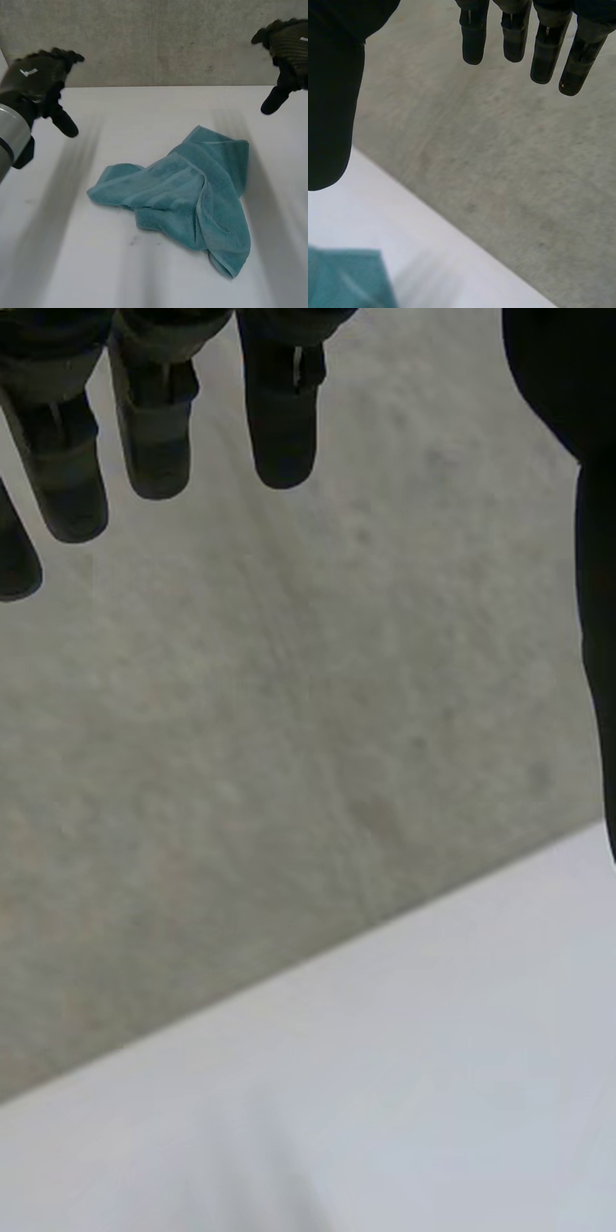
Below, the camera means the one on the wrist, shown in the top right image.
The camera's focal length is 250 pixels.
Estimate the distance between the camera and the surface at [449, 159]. 70.0 cm.
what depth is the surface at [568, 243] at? 62.2 cm.
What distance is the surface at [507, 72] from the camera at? 64.0 cm.
